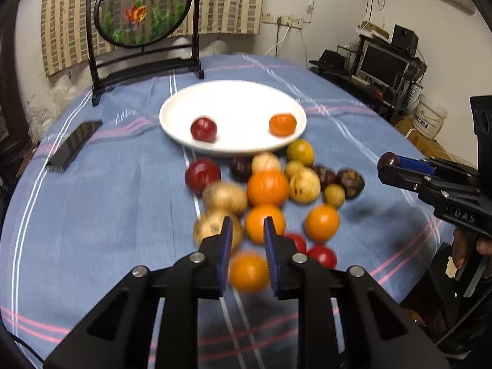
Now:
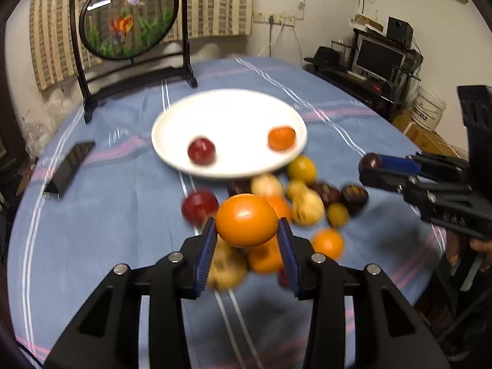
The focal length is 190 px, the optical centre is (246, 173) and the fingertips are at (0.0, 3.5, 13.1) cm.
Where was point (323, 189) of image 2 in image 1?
[320, 171]
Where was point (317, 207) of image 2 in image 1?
[314, 185]
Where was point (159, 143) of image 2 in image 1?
[165, 120]
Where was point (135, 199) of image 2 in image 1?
[138, 171]
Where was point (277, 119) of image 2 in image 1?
[279, 108]
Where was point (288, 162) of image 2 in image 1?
[288, 143]
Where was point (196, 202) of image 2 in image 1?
[199, 169]
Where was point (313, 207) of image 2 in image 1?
[310, 185]
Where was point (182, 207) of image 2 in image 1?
[185, 176]
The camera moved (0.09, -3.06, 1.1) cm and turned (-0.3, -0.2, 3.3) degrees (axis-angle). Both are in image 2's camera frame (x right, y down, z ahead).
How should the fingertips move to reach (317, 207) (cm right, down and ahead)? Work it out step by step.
Same point in image 1: (314, 185)
Lens distortion: too large to triangulate
Estimated depth ≈ 19.4 cm
Right of the camera ≈ 7.8 cm
Down from the camera ≈ 3.7 cm
From the fingertips = (right, down, depth) - fingertips = (7.8, 3.7, 19.4) - (0.0, 3.5, 13.1) = (7.8, 0.2, 6.3) cm
Between the fingers? no
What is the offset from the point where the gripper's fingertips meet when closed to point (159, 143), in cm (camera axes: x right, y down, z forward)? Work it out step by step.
Same point in image 1: (165, 120)
Lens distortion: too large to triangulate
Estimated depth ≈ 26.9 cm
Right of the camera ≈ -13.4 cm
Down from the camera ≈ -4.7 cm
From the fingertips = (right, down, depth) - fingertips = (-13.4, -4.7, 26.9) - (0.0, 3.5, 13.1) = (-13.4, -8.2, 13.8) cm
Between the fingers? no
